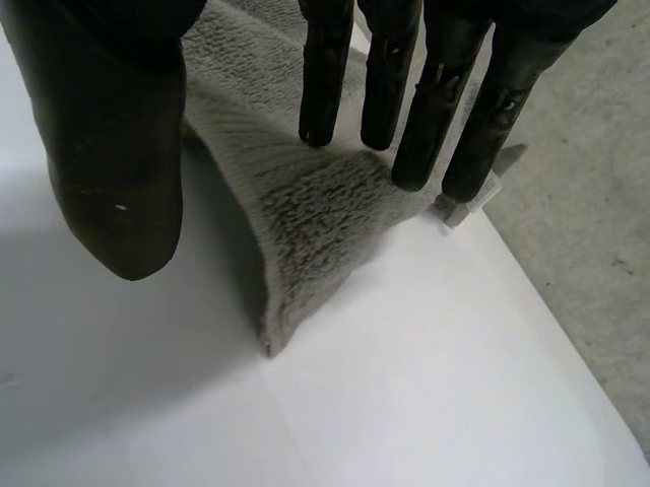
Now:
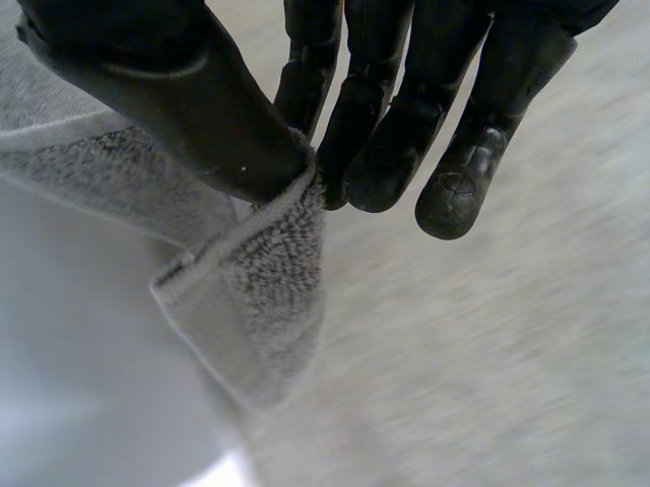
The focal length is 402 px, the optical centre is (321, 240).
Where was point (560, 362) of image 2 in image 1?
out of view
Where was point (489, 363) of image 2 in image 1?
out of view
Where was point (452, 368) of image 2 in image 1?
out of view
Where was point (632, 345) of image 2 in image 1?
out of view
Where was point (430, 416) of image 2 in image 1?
out of view
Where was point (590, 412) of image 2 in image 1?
out of view
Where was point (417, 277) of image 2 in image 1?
out of view
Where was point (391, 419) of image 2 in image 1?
out of view
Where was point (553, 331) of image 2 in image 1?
out of view
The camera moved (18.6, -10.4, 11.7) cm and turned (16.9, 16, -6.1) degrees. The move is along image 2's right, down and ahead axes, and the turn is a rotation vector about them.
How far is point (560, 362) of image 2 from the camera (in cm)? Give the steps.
In image 1: out of view, so can't triangulate
Depth by eye: about 42.8 cm
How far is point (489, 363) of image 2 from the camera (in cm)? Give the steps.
In image 1: out of view, so can't triangulate
Depth by eye: about 44.7 cm
